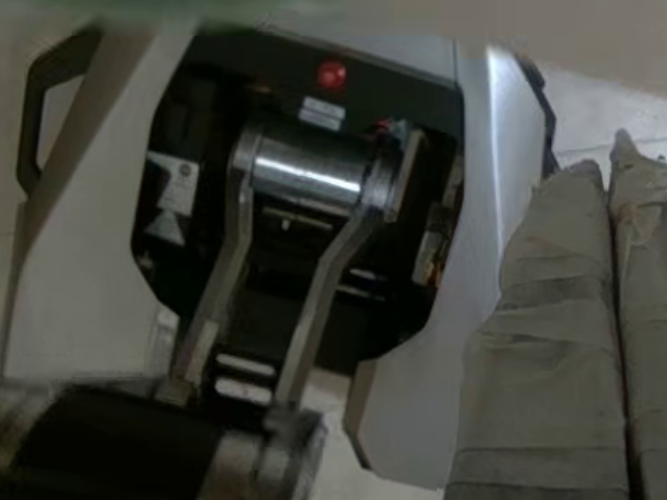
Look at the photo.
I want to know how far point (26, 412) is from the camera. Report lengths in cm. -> 52.7 cm
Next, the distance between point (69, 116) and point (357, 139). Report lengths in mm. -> 335 mm
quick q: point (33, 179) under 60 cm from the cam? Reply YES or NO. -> NO
